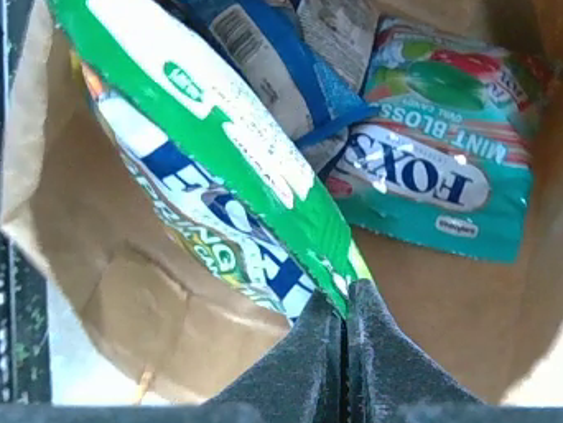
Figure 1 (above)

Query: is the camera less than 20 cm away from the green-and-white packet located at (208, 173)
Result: Yep
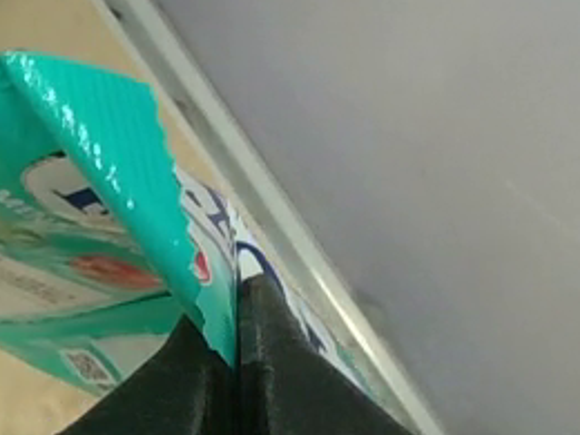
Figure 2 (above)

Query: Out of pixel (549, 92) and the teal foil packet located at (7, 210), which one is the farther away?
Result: Pixel (549, 92)
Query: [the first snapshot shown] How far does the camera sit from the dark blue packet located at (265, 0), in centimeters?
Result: ~37.5 cm
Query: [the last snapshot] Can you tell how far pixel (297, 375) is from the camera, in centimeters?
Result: ~9.9 cm
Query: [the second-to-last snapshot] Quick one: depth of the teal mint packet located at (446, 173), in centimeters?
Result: ~37.2 cm
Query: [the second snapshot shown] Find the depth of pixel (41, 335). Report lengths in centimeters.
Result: ~16.7 cm
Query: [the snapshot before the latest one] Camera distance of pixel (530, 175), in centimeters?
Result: ~38.2 cm
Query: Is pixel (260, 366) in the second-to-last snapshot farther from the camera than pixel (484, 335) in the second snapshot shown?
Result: Nope
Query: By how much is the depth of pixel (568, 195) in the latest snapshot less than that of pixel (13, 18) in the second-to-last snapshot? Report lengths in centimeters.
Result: 11.3 cm
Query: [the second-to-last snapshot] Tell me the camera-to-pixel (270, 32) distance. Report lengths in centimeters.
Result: ~36.8 cm
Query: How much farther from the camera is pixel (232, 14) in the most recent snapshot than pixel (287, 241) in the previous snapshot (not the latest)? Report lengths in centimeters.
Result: 23.3 cm
